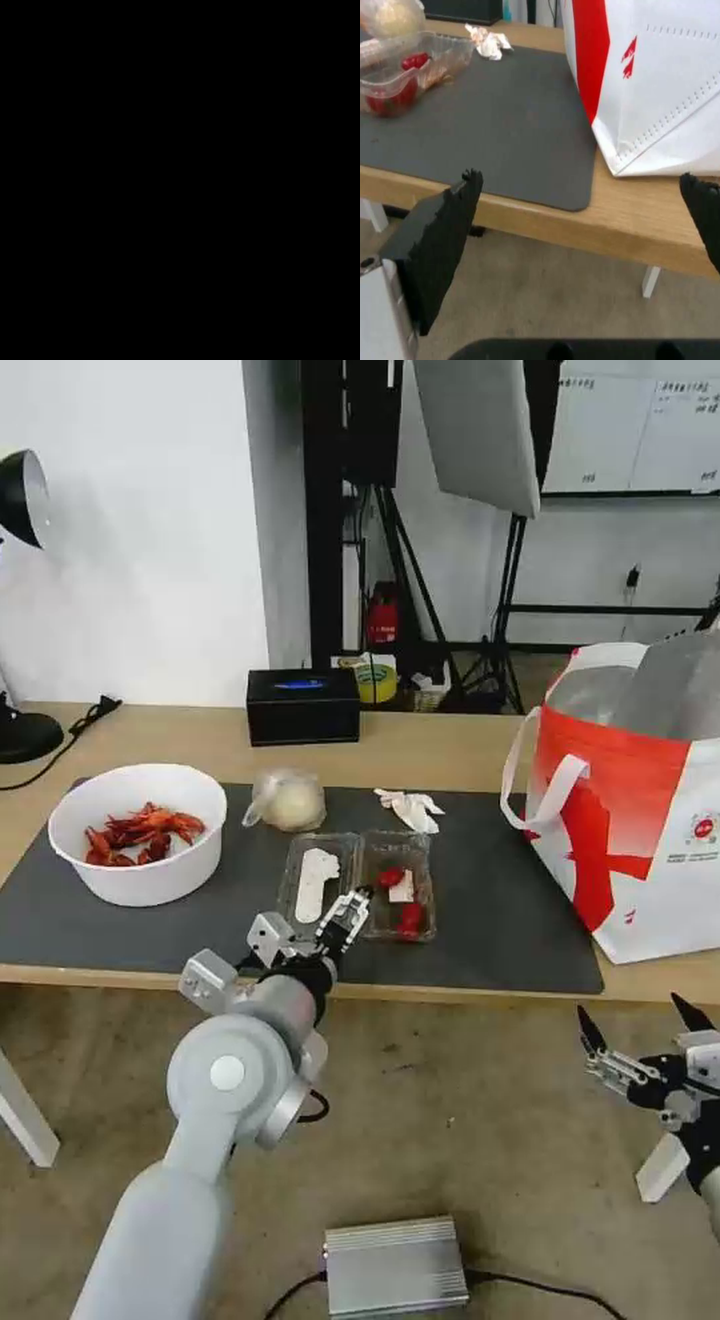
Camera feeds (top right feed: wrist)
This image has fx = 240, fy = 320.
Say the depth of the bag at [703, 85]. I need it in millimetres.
183 mm.
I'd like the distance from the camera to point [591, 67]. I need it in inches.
8.8 in.
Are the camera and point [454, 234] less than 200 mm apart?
Yes.
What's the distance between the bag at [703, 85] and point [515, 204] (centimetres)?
16.9 cm.
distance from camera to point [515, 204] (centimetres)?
20.5 cm.
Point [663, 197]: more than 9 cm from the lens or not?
Yes.
